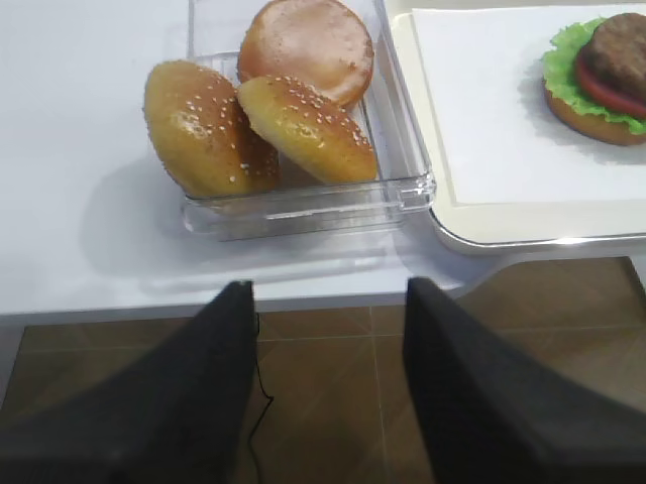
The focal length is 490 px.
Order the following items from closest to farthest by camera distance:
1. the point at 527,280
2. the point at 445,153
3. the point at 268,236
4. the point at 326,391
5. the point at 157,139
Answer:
the point at 157,139
the point at 268,236
the point at 445,153
the point at 326,391
the point at 527,280

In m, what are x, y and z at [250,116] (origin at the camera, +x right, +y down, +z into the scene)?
(-0.037, -0.052, 0.249)

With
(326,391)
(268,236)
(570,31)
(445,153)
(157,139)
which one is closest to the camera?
(157,139)

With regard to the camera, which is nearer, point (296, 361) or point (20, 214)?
point (20, 214)

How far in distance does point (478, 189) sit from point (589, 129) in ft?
0.309

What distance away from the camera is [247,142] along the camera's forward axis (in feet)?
0.878

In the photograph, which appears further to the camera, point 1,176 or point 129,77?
point 129,77

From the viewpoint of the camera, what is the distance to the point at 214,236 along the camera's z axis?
0.937 ft

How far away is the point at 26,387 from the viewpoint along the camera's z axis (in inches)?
39.64

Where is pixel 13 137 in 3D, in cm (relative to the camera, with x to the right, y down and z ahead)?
(-21.6, -5.7, 34.7)

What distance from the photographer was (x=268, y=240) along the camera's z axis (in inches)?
11.61

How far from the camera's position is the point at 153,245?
295 mm

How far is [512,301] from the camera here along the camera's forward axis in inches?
44.08

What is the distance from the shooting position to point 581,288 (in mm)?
1140

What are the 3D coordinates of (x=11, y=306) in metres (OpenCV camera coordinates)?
(-0.170, 0.047, 0.271)

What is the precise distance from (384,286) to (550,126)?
0.600 ft

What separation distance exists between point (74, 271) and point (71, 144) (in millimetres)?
105

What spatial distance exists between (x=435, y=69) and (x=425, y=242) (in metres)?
0.165

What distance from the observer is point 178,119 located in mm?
243

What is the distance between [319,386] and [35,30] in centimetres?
80.2

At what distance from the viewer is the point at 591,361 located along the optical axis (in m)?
1.031

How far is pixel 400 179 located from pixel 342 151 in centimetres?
3.4
